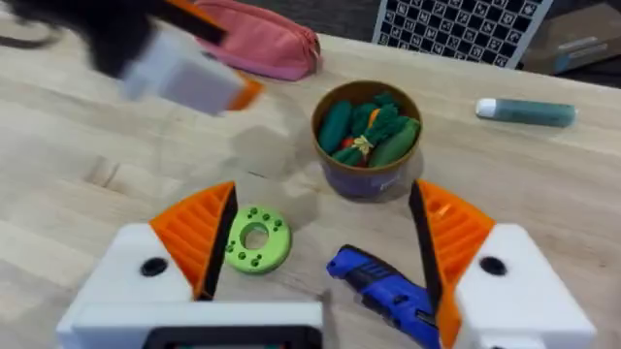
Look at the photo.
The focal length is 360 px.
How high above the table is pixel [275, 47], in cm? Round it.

Its height is 6 centimetres.

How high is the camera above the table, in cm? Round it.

The camera is at 45 centimetres.

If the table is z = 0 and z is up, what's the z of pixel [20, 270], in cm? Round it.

It's 0 centimetres up.

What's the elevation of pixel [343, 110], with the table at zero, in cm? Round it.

Its height is 8 centimetres.

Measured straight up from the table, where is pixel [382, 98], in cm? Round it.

It's 9 centimetres up.

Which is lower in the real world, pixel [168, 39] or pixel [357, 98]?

It's pixel [357, 98].

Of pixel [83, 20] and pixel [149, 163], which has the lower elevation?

Pixel [149, 163] is lower.

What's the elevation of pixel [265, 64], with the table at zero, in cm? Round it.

Its height is 3 centimetres.

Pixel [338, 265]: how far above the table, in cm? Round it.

It's 3 centimetres up.

